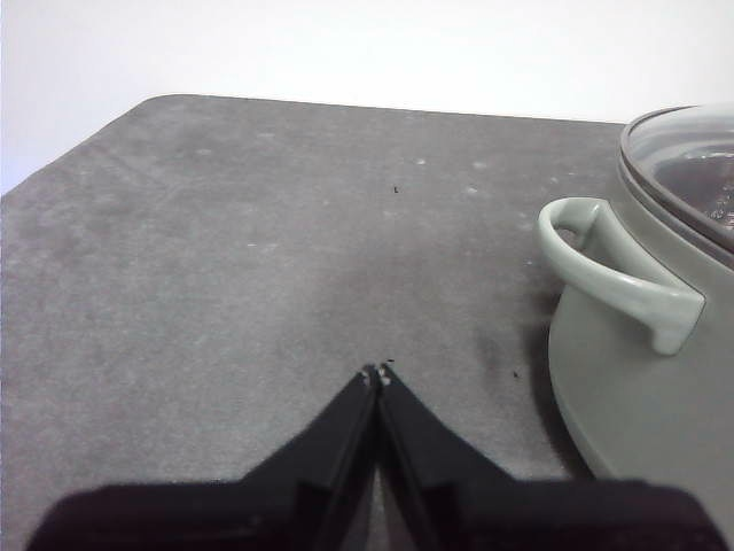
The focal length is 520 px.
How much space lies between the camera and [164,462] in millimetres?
244

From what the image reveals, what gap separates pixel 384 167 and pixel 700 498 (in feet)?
1.416

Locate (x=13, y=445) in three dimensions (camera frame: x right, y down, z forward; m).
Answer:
(-0.171, 0.080, 0.246)

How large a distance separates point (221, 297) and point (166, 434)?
0.111 m

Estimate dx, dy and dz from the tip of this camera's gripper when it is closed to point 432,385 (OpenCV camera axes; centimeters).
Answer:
(3.2, 3.4, 16.0)

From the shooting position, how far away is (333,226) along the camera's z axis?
1.443 ft

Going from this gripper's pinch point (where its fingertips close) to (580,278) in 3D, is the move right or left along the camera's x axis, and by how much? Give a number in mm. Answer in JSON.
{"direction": "right", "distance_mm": 75}

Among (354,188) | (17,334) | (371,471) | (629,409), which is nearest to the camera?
(371,471)

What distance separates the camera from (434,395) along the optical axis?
0.939ft

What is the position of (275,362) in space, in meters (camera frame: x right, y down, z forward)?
(-0.058, 0.050, 0.301)

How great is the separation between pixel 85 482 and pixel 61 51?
689 mm

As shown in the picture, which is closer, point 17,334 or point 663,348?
point 663,348

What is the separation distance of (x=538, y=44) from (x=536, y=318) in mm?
495

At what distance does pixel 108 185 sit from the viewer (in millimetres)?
481

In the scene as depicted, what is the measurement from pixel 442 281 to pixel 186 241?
20.0 centimetres

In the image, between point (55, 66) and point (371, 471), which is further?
point (55, 66)

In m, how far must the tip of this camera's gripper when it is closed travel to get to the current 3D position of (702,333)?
0.115

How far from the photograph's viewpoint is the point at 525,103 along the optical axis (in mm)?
739

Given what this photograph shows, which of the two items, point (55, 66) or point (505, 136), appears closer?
point (505, 136)

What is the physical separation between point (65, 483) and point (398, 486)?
0.207 metres

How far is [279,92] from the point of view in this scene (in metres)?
0.734

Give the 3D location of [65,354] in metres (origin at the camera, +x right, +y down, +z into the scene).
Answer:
(-0.176, 0.044, 0.298)

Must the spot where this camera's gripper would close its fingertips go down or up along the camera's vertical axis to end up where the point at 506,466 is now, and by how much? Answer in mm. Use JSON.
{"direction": "down", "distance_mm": 65}

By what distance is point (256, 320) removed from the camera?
1.086ft

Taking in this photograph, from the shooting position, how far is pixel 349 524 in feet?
0.300

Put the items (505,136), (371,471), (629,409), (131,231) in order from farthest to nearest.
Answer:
(505,136) > (131,231) > (629,409) > (371,471)

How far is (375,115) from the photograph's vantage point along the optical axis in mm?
707
